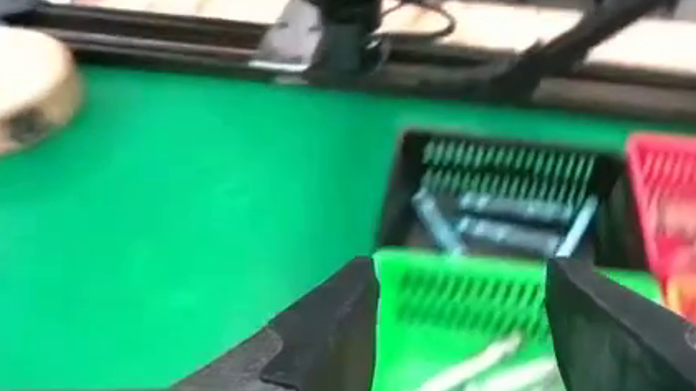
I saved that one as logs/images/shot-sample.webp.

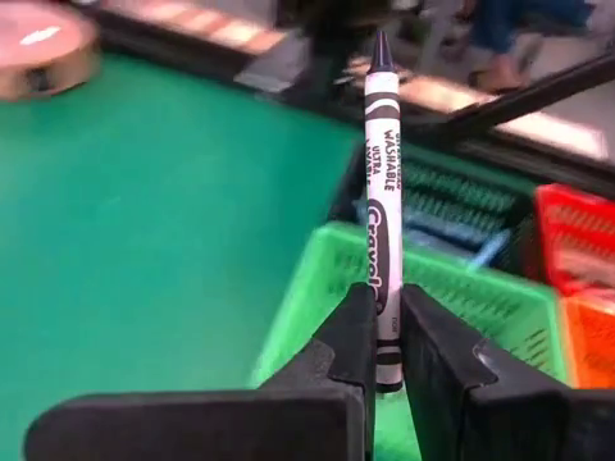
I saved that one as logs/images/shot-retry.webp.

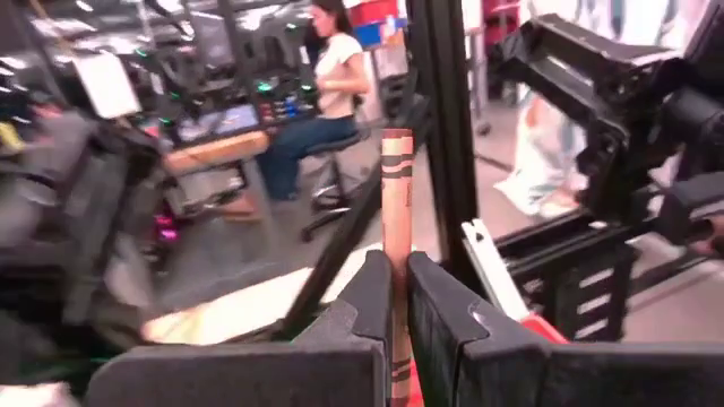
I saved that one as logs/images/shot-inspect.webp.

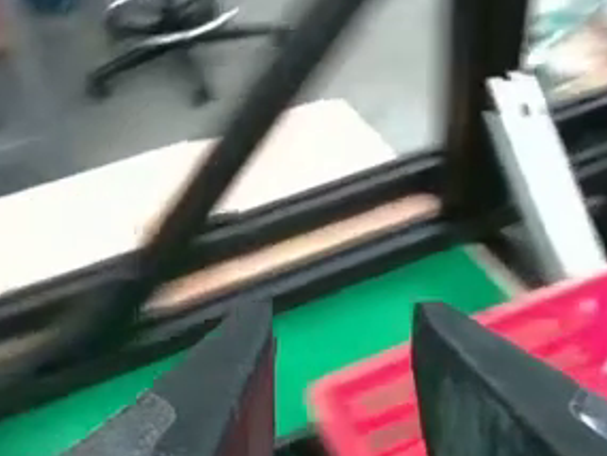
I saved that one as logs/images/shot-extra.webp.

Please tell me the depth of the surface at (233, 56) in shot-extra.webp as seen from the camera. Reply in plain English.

Measured from the camera, the surface at (233, 56) in shot-extra.webp is 2.168 meters away.

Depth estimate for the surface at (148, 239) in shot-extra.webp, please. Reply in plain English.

In camera coordinates, the surface at (148, 239) in shot-extra.webp has a depth of 0.316 meters.

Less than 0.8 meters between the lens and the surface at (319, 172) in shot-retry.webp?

Yes.

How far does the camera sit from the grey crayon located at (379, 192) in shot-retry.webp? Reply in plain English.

The estimated depth of the grey crayon located at (379, 192) in shot-retry.webp from the camera is 0.098 meters.

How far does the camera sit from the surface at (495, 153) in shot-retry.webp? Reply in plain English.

Looking through the camera, the surface at (495, 153) in shot-retry.webp is about 0.410 meters away.

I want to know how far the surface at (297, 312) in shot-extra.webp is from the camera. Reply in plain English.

The surface at (297, 312) in shot-extra.webp sits 0.373 meters from the camera.

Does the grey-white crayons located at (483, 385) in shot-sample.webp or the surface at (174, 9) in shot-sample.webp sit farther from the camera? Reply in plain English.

Of the grey-white crayons located at (483, 385) in shot-sample.webp and the surface at (174, 9) in shot-sample.webp, the one farther from the camera is the surface at (174, 9) in shot-sample.webp.

